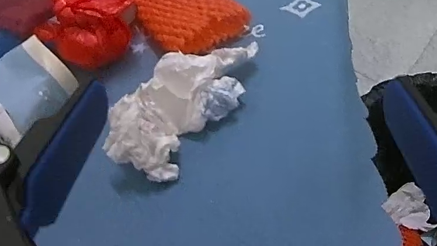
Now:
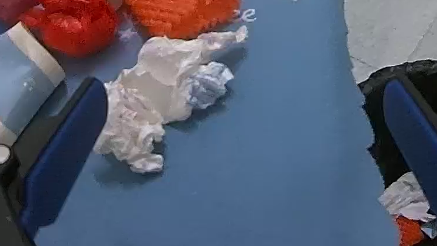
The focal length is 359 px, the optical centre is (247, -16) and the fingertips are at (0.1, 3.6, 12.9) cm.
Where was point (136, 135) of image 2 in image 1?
[154, 146]
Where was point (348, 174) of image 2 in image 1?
[352, 183]
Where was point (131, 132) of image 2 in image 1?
[150, 143]
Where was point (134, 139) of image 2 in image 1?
[152, 150]
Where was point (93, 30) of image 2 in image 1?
[108, 43]
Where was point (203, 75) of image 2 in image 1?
[217, 89]
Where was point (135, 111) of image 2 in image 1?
[153, 123]
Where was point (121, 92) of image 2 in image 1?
[139, 104]
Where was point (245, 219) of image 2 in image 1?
[256, 224]
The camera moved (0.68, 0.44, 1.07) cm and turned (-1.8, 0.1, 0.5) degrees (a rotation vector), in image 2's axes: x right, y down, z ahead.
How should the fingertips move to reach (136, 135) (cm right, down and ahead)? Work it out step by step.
Match in image 1: (154, 146)
Lens distortion: too large to triangulate
Depth by eye: about 16.3 cm
Right of the camera: about -5.6 cm
Down from the camera: about 7.6 cm
Offset = (right, down, depth) - fingertips = (-5.6, 7.6, 16.3) - (0.1, 3.6, 12.9) = (-5.7, 4.0, 3.4) cm
If I closed now, would that point be between the fingertips? no
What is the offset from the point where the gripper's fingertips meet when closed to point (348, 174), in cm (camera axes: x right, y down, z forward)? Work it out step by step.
Match in image 1: (352, 183)
Lens distortion: too large to triangulate
Depth by eye: about 16.4 cm
Right of the camera: about 5.3 cm
Down from the camera: about 10.0 cm
Offset = (right, down, depth) - fingertips = (5.3, 10.0, 16.4) - (0.1, 3.6, 12.9) = (5.2, 6.4, 3.5) cm
If I closed now, would that point be between the fingertips? no
